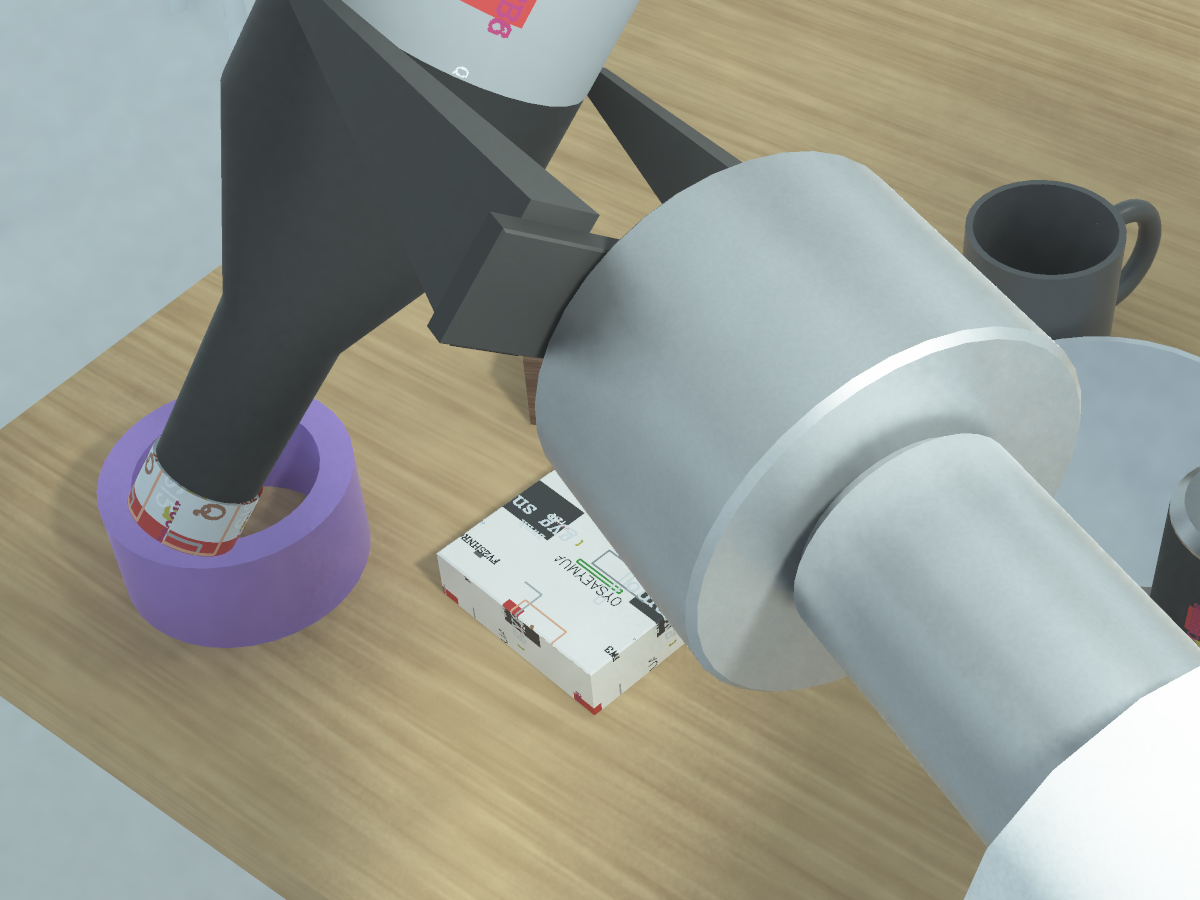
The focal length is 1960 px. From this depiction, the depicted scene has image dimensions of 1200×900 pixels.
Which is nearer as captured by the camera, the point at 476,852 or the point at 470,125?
the point at 470,125

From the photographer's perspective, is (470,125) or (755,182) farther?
(470,125)

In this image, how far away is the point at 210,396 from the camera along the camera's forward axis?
18.77 inches

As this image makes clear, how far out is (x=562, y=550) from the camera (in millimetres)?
776

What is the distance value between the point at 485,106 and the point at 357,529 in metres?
0.397

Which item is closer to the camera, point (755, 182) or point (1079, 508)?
point (755, 182)

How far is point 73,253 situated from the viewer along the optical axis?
2457mm

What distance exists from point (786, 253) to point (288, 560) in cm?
46.8

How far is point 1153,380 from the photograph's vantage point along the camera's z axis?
80.8 centimetres

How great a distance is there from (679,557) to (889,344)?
0.049 meters

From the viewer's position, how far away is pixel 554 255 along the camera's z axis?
1.097ft

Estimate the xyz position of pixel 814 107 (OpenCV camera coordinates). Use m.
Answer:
(0.111, -0.178, 1.018)

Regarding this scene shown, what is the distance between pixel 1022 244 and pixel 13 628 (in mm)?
457

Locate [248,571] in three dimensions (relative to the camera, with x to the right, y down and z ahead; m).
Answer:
(-0.135, 0.047, 0.755)

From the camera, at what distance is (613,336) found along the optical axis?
1.093 ft

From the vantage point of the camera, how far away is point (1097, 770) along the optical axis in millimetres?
268

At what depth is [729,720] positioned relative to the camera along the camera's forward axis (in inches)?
29.28
